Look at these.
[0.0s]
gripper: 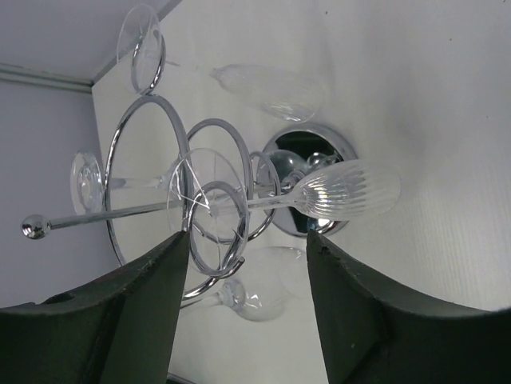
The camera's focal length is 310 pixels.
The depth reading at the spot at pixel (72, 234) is 78.0 centimetres.
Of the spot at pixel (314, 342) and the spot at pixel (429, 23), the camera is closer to the spot at pixel (429, 23).
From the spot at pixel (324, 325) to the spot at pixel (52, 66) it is 89.1 centimetres.
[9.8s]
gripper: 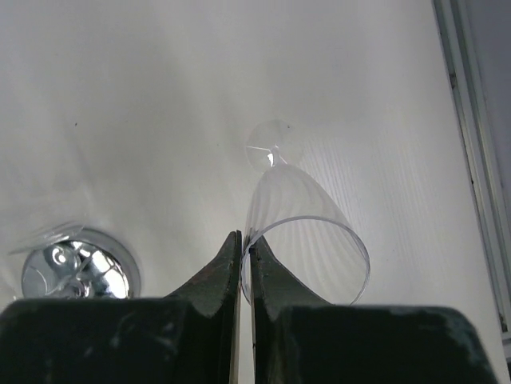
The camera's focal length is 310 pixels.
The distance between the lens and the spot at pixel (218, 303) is 6.9 centimetres.
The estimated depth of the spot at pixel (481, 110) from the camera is 37.8 centimetres.
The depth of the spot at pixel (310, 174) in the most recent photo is 38.8 centimetres.
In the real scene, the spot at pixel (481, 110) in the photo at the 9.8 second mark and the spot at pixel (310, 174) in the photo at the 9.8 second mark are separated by 22.2 centimetres, point to point.
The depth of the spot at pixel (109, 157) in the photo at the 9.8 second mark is 38.3 centimetres.
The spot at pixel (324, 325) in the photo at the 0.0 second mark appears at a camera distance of 11.1 centimetres.
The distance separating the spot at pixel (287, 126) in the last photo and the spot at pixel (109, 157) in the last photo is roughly 22.2 centimetres.
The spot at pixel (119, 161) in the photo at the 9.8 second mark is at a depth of 38.4 centimetres.
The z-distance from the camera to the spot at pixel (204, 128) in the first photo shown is 52.8 centimetres.
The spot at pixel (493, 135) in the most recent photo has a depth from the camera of 38.1 centimetres.
